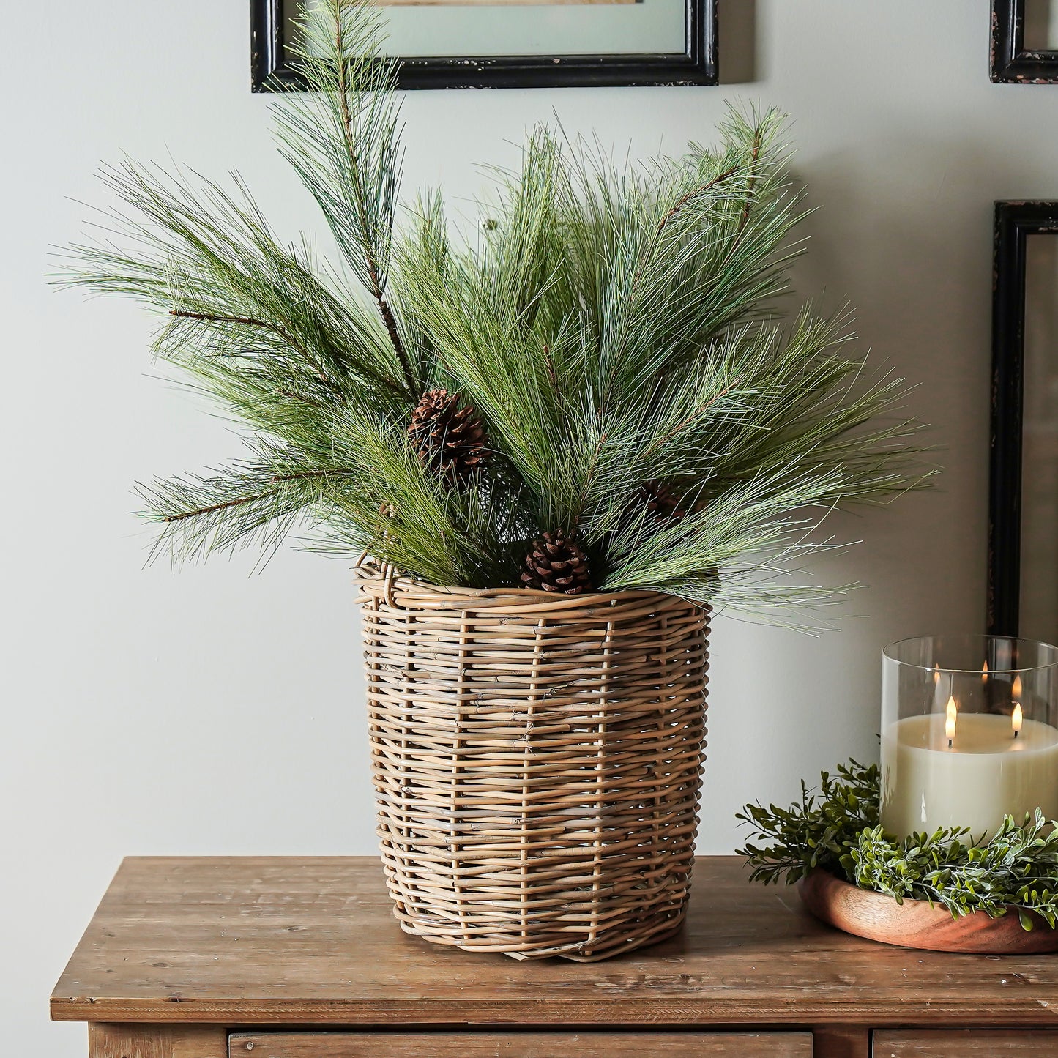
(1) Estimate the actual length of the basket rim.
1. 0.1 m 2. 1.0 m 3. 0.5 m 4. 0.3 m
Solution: 4. 0.3 m
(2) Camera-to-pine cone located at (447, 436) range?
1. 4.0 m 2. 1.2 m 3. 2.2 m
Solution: 2. 1.2 m
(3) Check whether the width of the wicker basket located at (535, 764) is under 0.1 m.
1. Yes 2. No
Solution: 2. No
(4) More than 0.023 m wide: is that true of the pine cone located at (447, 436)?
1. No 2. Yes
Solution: 2. Yes
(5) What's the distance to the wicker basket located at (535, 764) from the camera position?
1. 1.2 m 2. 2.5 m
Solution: 1. 1.2 m
